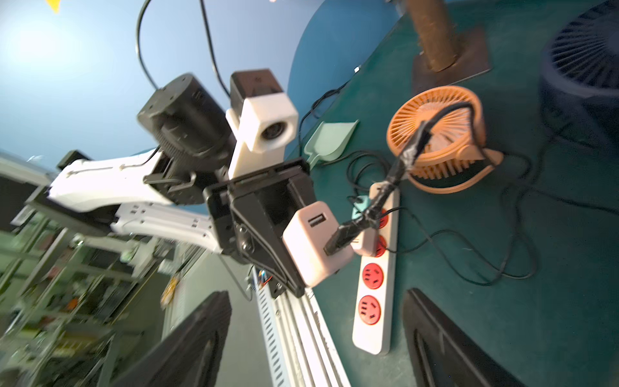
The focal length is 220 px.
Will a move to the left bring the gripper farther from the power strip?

yep

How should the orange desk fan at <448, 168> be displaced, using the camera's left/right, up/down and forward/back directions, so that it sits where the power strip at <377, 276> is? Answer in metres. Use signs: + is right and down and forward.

(-0.102, +0.157, +0.014)

